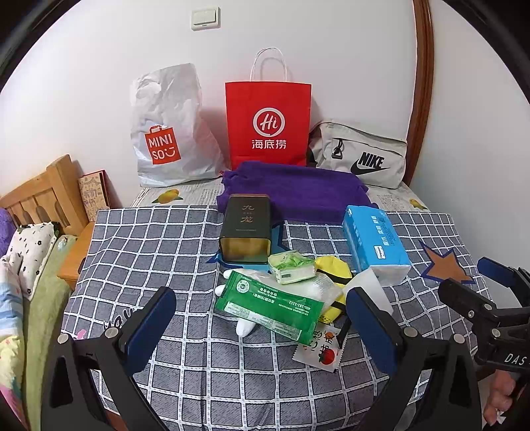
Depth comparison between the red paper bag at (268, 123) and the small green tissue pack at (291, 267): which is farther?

The red paper bag, it's more distant.

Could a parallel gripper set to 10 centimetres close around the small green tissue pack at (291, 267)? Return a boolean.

true

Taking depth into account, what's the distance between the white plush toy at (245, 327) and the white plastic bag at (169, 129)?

~44.2 centimetres

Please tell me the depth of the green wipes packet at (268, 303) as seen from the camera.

The depth is 23.6 centimetres.

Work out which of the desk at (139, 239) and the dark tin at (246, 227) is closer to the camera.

the dark tin

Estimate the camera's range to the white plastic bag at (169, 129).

Estimated at 40.3 centimetres.

